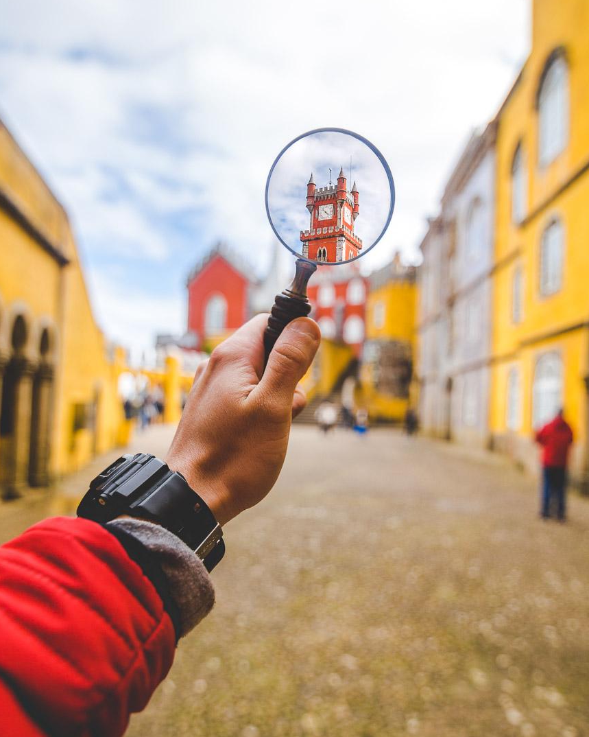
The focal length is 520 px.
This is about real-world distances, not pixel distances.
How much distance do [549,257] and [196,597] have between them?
1366 cm

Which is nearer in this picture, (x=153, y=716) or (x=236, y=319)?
(x=153, y=716)

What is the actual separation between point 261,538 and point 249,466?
258 inches

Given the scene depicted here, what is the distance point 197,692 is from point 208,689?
0.07m

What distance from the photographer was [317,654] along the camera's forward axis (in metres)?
4.09

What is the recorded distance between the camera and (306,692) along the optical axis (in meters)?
3.61

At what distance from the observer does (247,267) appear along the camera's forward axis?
42.2m

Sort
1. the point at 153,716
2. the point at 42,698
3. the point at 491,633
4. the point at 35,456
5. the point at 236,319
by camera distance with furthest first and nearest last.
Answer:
the point at 236,319 → the point at 35,456 → the point at 491,633 → the point at 153,716 → the point at 42,698

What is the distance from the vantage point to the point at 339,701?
11.5ft

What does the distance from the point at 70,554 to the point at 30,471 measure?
10.1 meters

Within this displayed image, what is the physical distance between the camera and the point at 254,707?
136 inches

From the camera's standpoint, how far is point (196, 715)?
11.1 ft

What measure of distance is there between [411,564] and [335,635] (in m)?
2.00

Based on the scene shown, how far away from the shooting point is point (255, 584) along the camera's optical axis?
18.0 feet

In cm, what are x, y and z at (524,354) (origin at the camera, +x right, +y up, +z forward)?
(621, 38, 1377)

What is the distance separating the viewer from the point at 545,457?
8.09 meters

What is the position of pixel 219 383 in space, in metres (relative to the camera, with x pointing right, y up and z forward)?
(-0.15, -0.03, 1.04)

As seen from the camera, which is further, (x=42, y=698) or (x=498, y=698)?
(x=498, y=698)

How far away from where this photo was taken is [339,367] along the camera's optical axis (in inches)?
1438

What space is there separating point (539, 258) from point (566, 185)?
209cm

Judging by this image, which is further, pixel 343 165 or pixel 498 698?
pixel 498 698

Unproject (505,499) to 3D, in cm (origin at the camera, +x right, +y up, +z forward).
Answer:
(409, -255, 993)

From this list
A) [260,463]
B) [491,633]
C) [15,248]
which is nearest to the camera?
[260,463]
